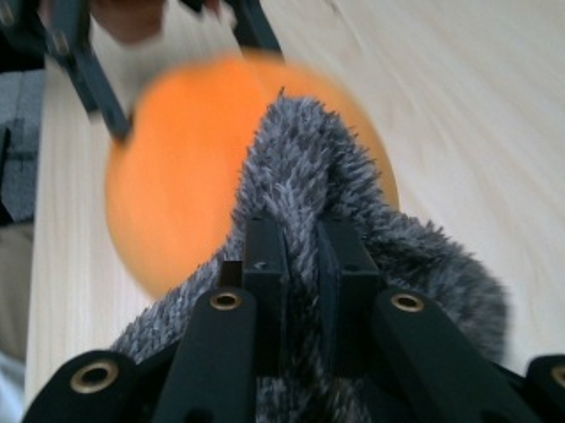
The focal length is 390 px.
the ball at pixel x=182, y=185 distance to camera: 13 cm
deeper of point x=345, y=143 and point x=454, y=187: point x=454, y=187
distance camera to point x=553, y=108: 26 cm
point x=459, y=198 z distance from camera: 22 cm
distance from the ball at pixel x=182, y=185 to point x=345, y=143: 6 cm
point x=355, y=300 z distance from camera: 7 cm
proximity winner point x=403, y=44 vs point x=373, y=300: point x=373, y=300
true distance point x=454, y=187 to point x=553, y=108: 10 cm
